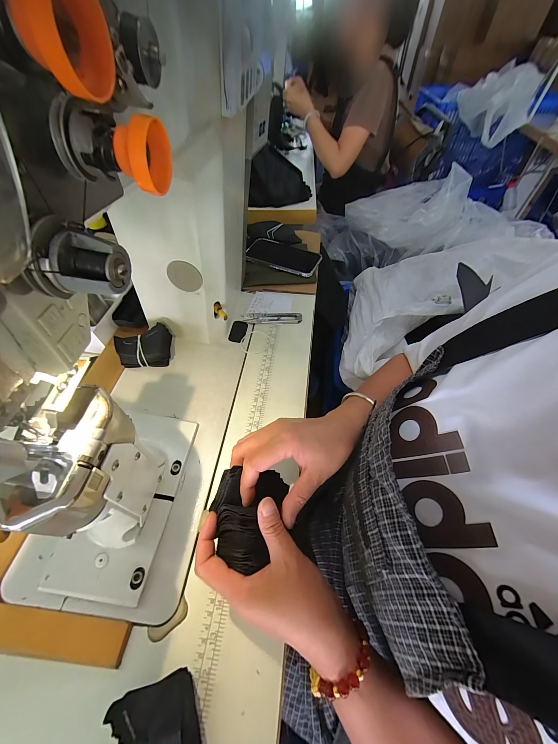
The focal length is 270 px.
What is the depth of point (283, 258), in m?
0.592
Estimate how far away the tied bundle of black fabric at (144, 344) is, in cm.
42.4
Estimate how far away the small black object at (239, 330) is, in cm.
49.7
